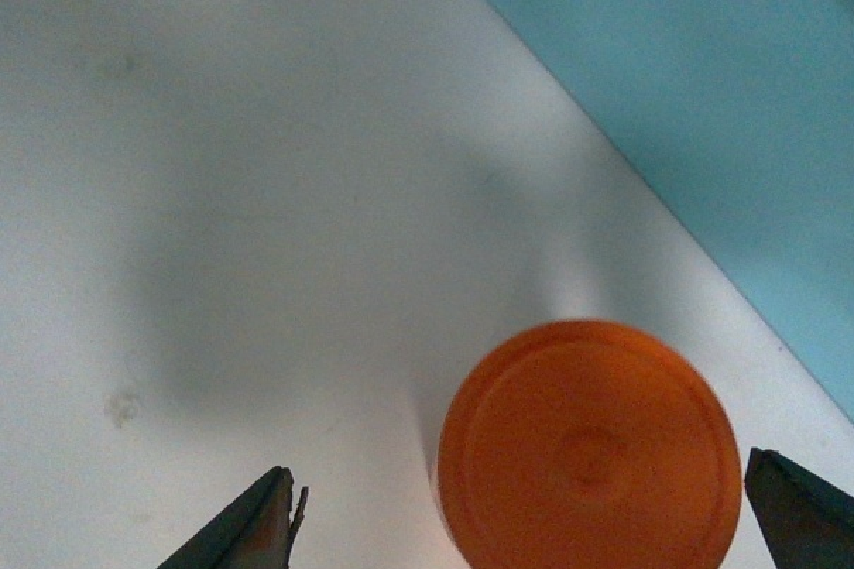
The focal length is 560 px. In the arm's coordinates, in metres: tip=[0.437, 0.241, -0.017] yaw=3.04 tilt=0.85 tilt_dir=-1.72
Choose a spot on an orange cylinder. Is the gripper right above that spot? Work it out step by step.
Orange cylinder: at (589, 487)
Where the gripper would land: (496, 471)
Error right in the image ~ 0.011 m
Error up in the image ~ -0.004 m
Image right, in the arm's axes = (cos(yaw), sin(yaw)) = (cos(3.04), sin(3.04)) = (-0.995, 0.101)
Image up, in the arm's axes = (-sin(yaw), cos(yaw)) = (-0.101, -0.995)
Move = error right * image right + error up * image up = 0.011 * (-0.995, 0.101) + (-0.004) * (-0.101, -0.995) = (-0.011, 0.005) m
Goal = tip + move = (0.437, 0.241) + (-0.011, 0.005) = (0.426, 0.246) m
Length of the move = sqrt((-0.011)**2 + 0.005**2) = 0.012 m
Lined up (within 0.02 m)? 0.012 < 0.02, so yes
